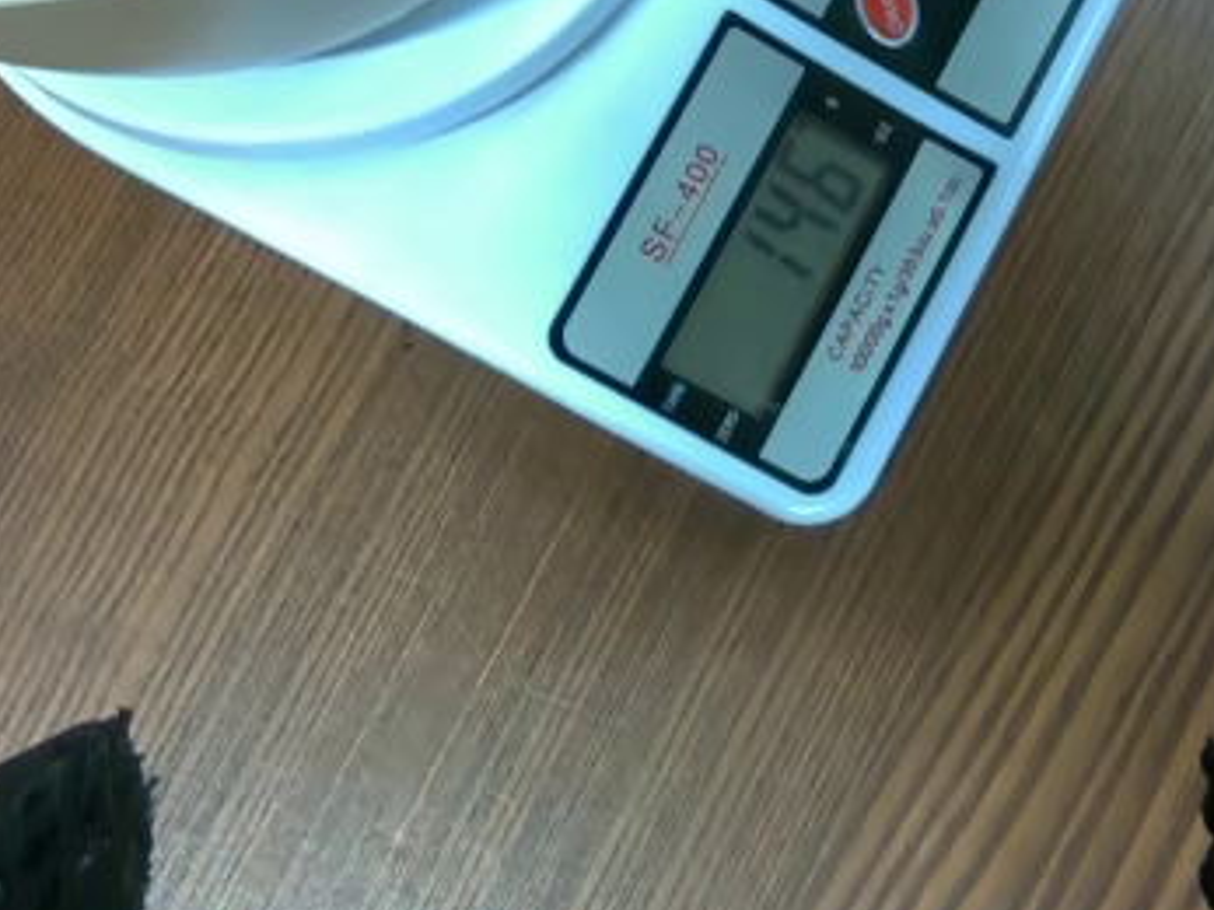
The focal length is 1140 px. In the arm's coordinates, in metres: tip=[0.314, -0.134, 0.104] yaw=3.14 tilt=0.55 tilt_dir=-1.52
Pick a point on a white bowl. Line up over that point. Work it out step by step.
White bowl: at (383, 1)
Spot straight below the gripper: (717, 632)
Gap right in the image: about -0.044 m
Gap up in the image: about 0.090 m
Image right, in the arm's axes = (cos(yaw), sin(yaw)) = (cos(3.14), sin(3.14)) = (-1.000, 0.002)
Image up, in the arm's axes = (-sin(yaw), cos(yaw)) = (-0.002, -1.000)
Move = gap right * image right + gap up * image up = -0.044 * (-1.000, 0.002) + 0.090 * (-0.002, -1.000) = (0.044, -0.090) m
Goal = tip + move = (0.314, -0.134) + (0.044, -0.090) = (0.358, -0.224) m
Distance to move = sqrt(0.044^2 + (-0.090)^2) = 0.100 m
Lined up before the move (within 0.02 m)? 0.100 >= 0.02, so no
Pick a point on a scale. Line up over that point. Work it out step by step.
Scale: at (981, 19)
Spot straight below the gripper: (717, 632)
Gap right in the image: about 0.047 m
Gap up in the image: about 0.112 m
Image right, in the arm's axes = (cos(yaw), sin(yaw)) = (cos(3.14), sin(3.14)) = (-1.000, 0.002)
Image up, in the arm's axes = (-sin(yaw), cos(yaw)) = (-0.002, -1.000)
Move = gap right * image right + gap up * image up = 0.047 * (-1.000, 0.002) + 0.112 * (-0.002, -1.000) = (-0.047, -0.112) m
Goal = tip + move = (0.314, -0.134) + (-0.047, -0.112) = (0.267, -0.246) m
Distance to move = sqrt((-0.047)^2 + (-0.112)^2) = 0.121 m
Lined up before the move (within 0.02 m)? 0.121 >= 0.02, so no
